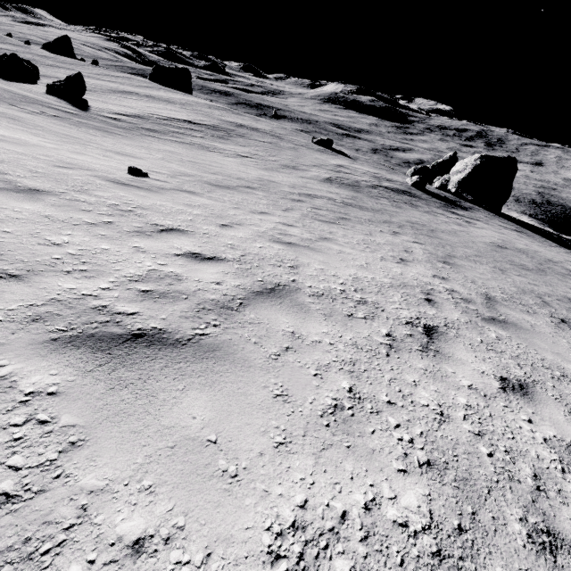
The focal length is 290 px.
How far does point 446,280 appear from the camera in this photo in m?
6.96

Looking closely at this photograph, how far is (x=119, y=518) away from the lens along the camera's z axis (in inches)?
44.5

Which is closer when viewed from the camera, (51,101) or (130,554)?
(130,554)

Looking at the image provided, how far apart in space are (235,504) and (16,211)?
4233 mm

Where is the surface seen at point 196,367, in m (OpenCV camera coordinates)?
(-0.63, 0.58, 2.02)

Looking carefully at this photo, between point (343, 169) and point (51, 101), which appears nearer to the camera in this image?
point (51, 101)

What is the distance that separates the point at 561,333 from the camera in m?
6.02

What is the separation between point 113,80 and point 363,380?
265ft

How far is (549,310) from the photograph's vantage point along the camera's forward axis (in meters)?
7.71

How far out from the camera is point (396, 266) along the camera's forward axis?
22.1ft

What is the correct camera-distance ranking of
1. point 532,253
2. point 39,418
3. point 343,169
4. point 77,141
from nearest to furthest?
point 39,418, point 77,141, point 532,253, point 343,169

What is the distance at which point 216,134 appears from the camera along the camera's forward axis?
2638 centimetres

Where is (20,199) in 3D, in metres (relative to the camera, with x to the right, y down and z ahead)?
(-3.63, -1.18, 3.90)

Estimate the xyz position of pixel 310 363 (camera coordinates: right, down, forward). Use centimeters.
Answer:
(22, 68, 249)

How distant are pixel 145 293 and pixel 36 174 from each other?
461 centimetres

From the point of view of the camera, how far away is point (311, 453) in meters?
1.67

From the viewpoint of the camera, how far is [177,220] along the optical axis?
5113 millimetres

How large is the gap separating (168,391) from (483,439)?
2.44 meters

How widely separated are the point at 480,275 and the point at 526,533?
8751 millimetres

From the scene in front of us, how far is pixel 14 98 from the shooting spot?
635 inches

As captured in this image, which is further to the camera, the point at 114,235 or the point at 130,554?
the point at 114,235

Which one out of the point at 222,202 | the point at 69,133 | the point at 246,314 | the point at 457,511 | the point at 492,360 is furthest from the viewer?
the point at 69,133

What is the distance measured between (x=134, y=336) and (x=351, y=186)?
810 inches
